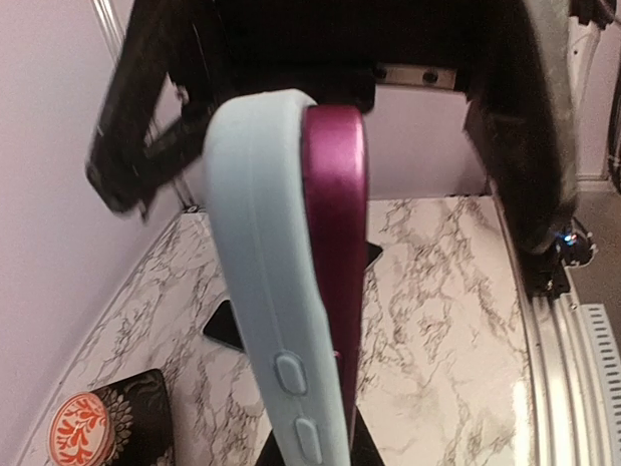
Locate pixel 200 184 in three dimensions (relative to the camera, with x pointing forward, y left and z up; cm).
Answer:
(83.6, 28.4, 12.5)

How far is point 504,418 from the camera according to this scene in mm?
278

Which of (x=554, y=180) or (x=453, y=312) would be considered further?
(x=453, y=312)

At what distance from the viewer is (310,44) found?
0.10 metres

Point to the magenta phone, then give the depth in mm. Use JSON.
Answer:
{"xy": [335, 236], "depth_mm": 42}

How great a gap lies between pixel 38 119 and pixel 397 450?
75.1 cm

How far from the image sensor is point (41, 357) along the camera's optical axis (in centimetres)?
44.5

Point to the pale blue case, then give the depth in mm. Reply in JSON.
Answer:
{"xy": [260, 296], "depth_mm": 44}

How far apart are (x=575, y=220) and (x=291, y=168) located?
618 mm

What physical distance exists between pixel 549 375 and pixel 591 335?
0.09 metres

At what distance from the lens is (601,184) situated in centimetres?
50.6

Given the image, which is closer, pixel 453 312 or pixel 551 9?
pixel 551 9

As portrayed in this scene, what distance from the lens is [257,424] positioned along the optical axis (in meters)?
0.35

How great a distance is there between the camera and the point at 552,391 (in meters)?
0.28

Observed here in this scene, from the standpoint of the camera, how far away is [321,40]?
0.337 feet

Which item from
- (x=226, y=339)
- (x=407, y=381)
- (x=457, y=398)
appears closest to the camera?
(x=457, y=398)

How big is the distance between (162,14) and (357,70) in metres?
0.07

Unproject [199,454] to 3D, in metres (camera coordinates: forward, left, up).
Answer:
(0.328, 0.134, -0.262)

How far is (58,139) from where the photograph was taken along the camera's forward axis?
0.51m
